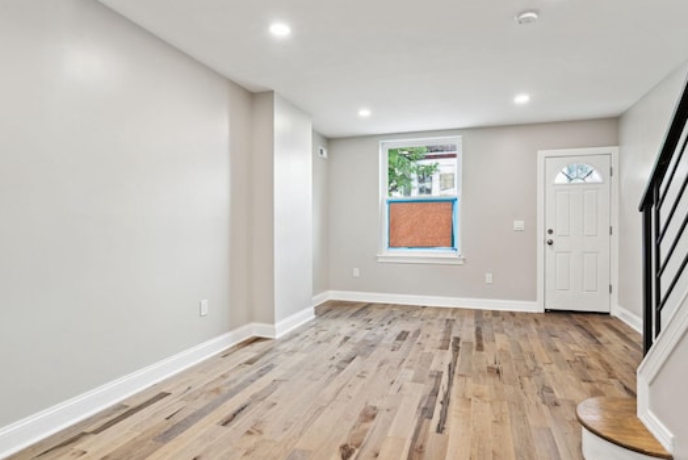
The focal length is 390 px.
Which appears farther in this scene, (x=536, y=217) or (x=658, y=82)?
(x=536, y=217)

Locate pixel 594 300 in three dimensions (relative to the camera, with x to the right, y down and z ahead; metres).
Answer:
(3.04, 0.85, 4.69)

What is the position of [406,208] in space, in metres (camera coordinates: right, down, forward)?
(0.89, -0.31, 5.58)

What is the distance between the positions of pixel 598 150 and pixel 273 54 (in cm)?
392

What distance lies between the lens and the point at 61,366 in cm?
219

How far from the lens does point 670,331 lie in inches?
60.5

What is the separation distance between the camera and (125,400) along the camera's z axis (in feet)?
8.26

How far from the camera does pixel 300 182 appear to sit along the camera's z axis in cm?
435

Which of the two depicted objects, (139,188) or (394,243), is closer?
(139,188)

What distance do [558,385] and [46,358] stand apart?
3100mm

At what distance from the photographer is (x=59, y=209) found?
7.17 feet

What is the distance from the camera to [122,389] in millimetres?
2546

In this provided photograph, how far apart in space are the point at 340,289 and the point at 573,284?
10.0ft

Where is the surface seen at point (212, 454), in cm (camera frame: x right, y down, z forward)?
(-63, 108, 191)

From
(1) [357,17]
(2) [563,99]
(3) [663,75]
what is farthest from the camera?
(2) [563,99]

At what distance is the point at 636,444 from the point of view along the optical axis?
1.55m

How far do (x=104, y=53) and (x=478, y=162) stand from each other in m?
4.18

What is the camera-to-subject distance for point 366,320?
459 centimetres

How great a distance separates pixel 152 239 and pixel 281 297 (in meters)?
1.51

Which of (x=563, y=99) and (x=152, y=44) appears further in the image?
(x=563, y=99)

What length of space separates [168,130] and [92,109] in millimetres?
596

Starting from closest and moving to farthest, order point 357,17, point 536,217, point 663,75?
point 357,17, point 663,75, point 536,217

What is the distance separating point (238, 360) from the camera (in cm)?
323
